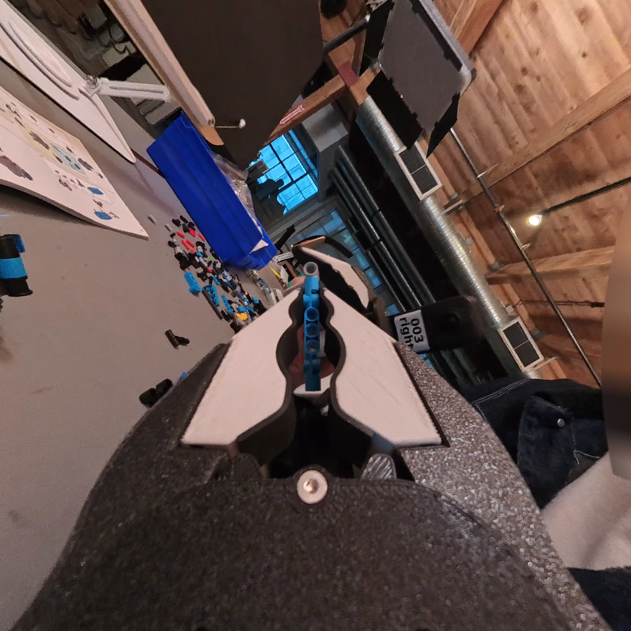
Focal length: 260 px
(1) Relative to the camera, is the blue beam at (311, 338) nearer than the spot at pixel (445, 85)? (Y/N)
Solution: Y
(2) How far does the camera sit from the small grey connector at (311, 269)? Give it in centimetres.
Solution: roughly 13.4 cm
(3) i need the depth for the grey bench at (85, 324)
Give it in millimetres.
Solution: roughly 165 mm
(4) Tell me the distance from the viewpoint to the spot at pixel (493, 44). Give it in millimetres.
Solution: roughly 2428 mm
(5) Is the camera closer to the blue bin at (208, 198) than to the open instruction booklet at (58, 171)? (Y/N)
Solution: N
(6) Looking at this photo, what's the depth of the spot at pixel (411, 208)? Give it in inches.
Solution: roughly 146.3 in
